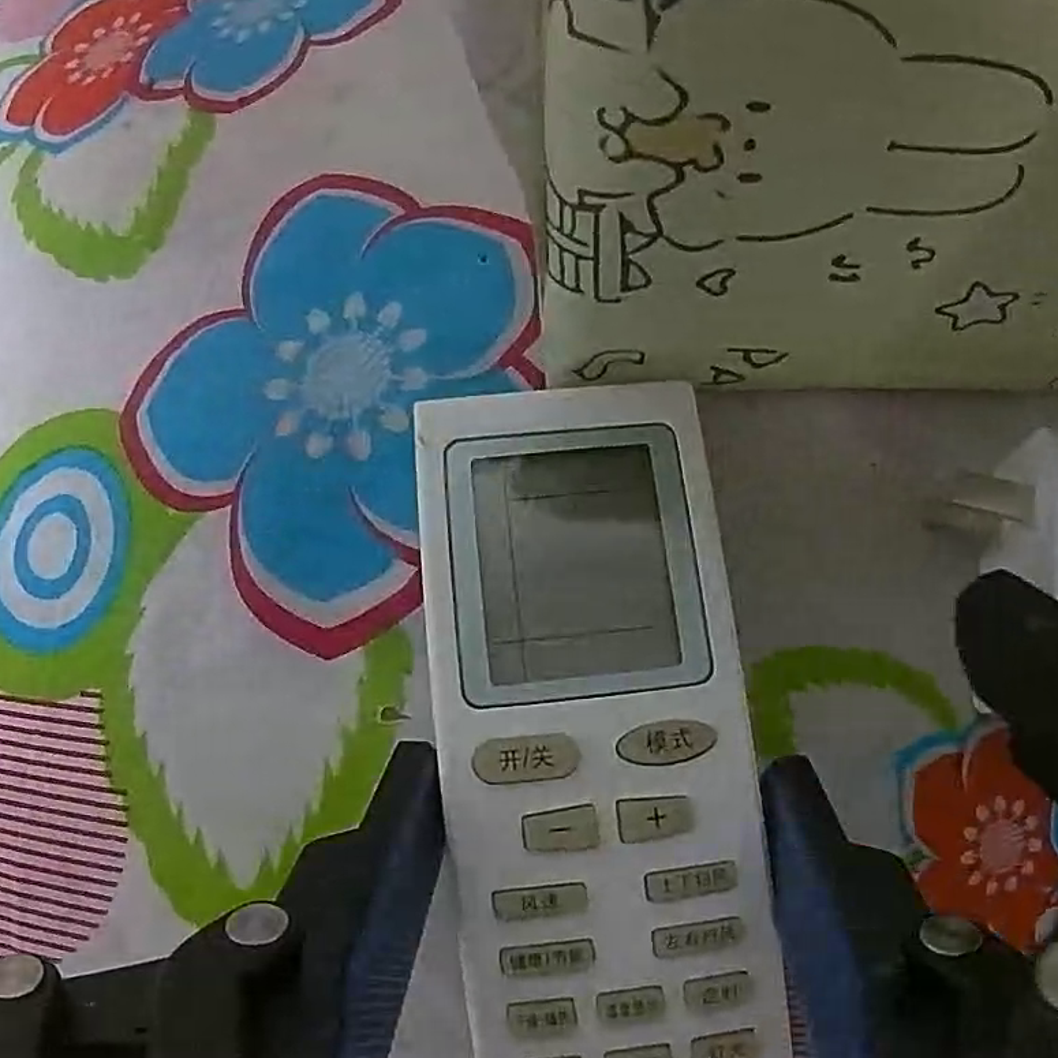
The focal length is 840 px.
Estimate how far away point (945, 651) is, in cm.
13.7
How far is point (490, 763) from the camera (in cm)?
11.0
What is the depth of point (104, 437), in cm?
14.4
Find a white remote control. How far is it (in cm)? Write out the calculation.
Position in the image: (583, 643)
Edge pixels: (444, 805), (754, 768)
Size in the image = sqrt((754 - 444)^2 + (805 - 768)^2) = 312 px
True size ≈ 4.2 cm
Depth = focal length * true size / size in the image = 840 * 4.2 / 312 = 11.3 cm
